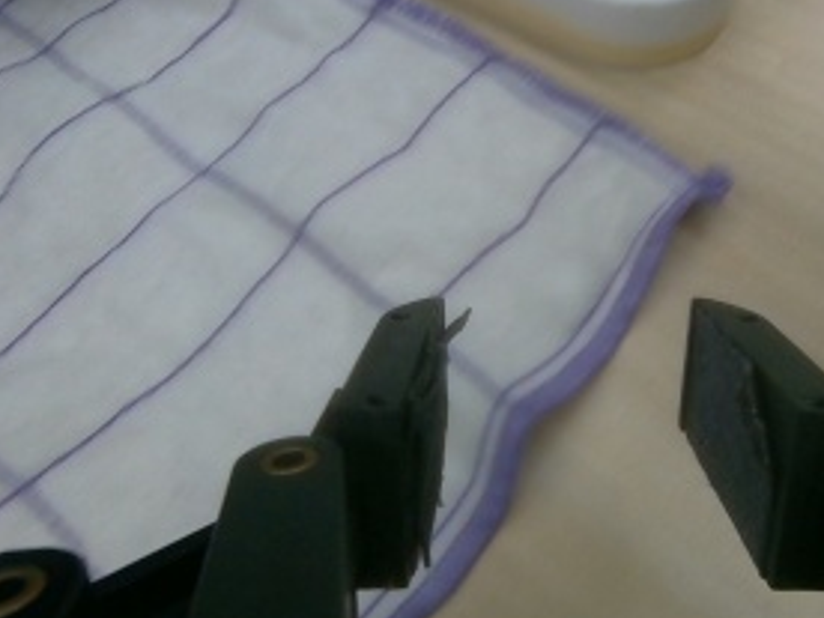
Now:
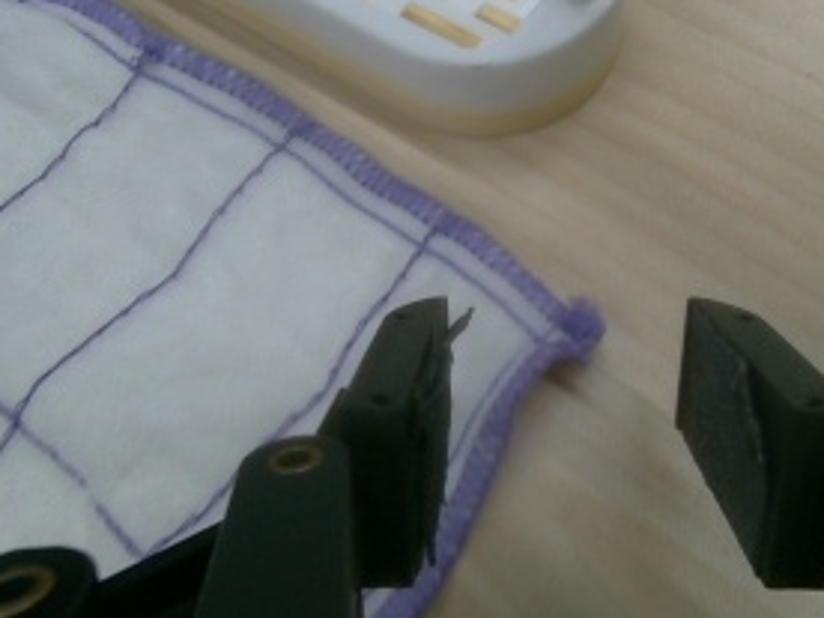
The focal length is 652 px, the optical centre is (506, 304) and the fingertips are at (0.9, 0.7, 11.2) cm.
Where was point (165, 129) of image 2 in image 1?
[393, 53]
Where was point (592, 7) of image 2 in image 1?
out of view
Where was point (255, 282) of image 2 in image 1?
[467, 152]
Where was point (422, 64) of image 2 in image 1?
[601, 0]
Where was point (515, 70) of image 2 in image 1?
[665, 10]
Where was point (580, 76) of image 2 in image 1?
[707, 23]
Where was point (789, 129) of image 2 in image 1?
out of view
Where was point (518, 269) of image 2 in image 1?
[662, 150]
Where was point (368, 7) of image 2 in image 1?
out of view
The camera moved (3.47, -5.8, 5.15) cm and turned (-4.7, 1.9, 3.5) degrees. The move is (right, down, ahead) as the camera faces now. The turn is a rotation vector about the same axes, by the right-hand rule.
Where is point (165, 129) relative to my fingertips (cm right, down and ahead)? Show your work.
Same point in image 1: (393, 53)
Lens distortion: small
With the camera's turn undone = (393, 53) rotated by (4.7, -1.9, -3.5) degrees = (349, -4)
Shift in x = 349 − 165 = 184 px
Pixels from centre = 349 − 506 = -157 px
Depth = (focal length × move right − pixels from centre × move ahead) / shift = (652 × 3.47 − (-157) × 5.15) / 184 = (2262.44 − (-808.55)) / 184 = 3070.99 / 184 = 16.7 cm
Right of the camera = (x − centre x) × depth / focal length = (165 − 506) × 16.7 / 652 = -8.7 cm
Down from the camera = (y − centre y) × depth / focal length = (129 − 304) × 16.7 / 652 = -4.5 cm
Offset = (right, down, depth) − fingertips = (-8.7, -4.5, 16.7) − (0.9, 0.7, 11.2) = (-9.6, -5.2, 5.5) cm
Is that point where the fingertips would close? no
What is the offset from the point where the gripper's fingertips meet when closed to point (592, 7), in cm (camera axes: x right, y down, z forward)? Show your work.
Same point in image 1: out of view, so can't triangulate
Depth by eye ≈ 13.7 cm
Right of the camera = (x − centre x) × depth / focal length = (592 − 506) × 13.7 / 652 = 1.8 cm
Down from the camera = (y − centre y) × depth / focal length = (7 − 304) × 13.7 / 652 = -6.2 cm
Offset = (right, down, depth) − fingertips = (1.8, -6.2, 13.7) − (0.9, 0.7, 11.2) = (0.9, -6.9, 2.5) cm
Is that point where the fingertips would close? no
